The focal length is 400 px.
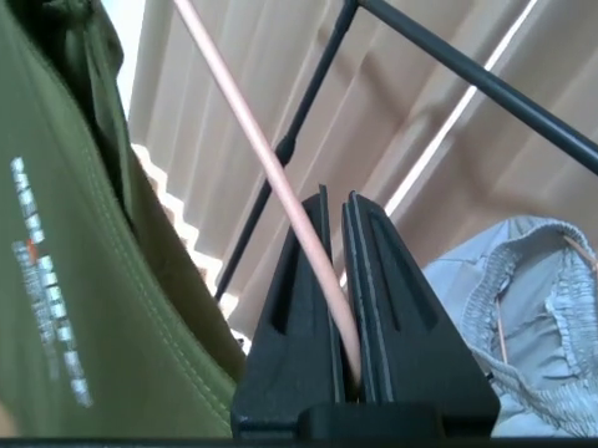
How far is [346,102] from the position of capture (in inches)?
31.61

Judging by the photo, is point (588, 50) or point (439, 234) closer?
point (588, 50)

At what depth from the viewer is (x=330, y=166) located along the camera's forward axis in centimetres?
88.2

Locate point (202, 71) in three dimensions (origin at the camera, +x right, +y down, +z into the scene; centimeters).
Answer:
(-27.2, -43.2, 114.1)

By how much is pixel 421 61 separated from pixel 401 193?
0.770 ft

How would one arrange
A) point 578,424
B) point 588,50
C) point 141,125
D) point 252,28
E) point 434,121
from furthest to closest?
point 141,125, point 252,28, point 434,121, point 588,50, point 578,424

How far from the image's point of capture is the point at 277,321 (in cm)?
8.6

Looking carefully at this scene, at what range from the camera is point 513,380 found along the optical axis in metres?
0.324

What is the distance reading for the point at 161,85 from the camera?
1.344 metres

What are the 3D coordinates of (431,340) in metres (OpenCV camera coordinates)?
(0.026, 0.023, 0.078)

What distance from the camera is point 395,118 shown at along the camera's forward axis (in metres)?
0.705

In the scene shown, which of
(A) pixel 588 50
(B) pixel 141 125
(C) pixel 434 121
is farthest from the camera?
(B) pixel 141 125

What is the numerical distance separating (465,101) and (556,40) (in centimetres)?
15.6

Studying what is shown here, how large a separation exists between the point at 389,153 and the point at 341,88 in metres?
0.192

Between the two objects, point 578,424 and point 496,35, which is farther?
point 496,35

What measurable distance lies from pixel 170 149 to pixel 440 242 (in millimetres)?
1049

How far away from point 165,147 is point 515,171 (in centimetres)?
120.1

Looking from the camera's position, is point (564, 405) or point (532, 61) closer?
point (564, 405)

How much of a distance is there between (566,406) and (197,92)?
1.151 metres

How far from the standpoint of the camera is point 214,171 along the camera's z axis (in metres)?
1.226

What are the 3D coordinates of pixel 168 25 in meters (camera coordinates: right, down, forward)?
(-0.386, -0.591, 1.196)

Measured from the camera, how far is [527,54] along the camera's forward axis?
1.789 ft

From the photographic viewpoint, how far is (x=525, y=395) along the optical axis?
0.316 meters
